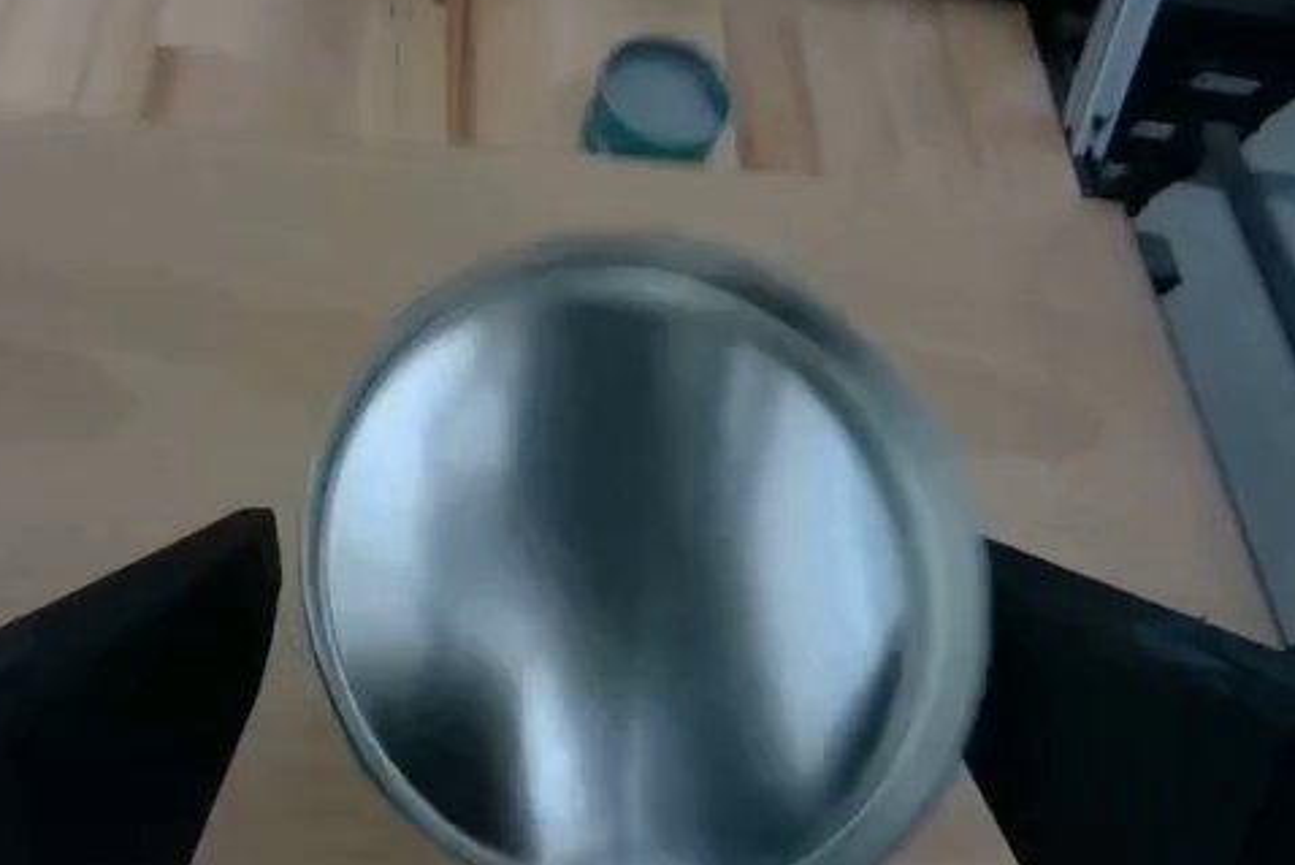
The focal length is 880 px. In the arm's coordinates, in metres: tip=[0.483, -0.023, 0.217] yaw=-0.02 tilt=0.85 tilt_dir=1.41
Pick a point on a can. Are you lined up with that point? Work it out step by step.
Can: pixel (643, 622)
Where the gripper would land if it went straight down: (607, 562)
Error right in the picture ≈ -0.004 m
Error up in the picture ≈ -0.015 m
Picture right, in the arm's axes = (cos(yaw), sin(yaw)) = (cos(-0.02), sin(-0.02)) = (1.000, -0.020)
Picture up, in the arm's axes = (-sin(yaw), cos(yaw)) = (0.020, 1.000)
Move = error right × picture right + error up × picture up = -0.004 × (1.000, -0.020) + (-0.015) × (0.020, 1.000) = (-0.004, -0.015) m
Goal = tip + move = (0.483, -0.023) + (-0.004, -0.015) = (0.479, -0.038) m
Length of the move = √((-0.004)² + (-0.015)²) = 0.016 m
Lined up (within 0.02 m)? 0.016 < 0.02, so yes
